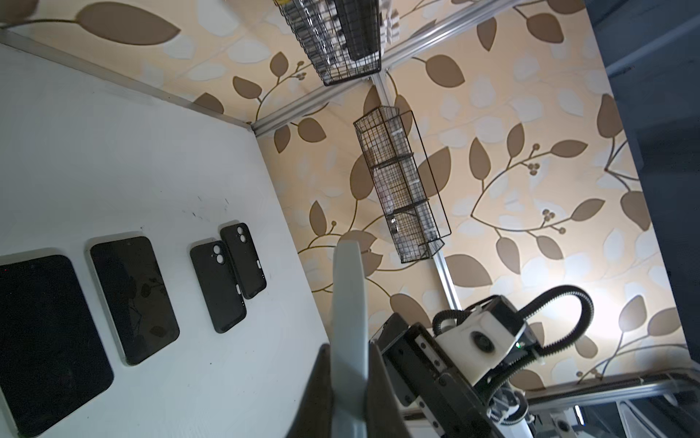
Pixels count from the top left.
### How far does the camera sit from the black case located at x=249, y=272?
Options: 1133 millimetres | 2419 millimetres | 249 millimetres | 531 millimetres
531 millimetres

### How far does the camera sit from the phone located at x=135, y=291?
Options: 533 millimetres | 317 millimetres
317 millimetres

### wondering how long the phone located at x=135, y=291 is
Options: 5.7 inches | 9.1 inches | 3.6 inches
5.7 inches

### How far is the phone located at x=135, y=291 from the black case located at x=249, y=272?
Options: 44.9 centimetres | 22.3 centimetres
22.3 centimetres

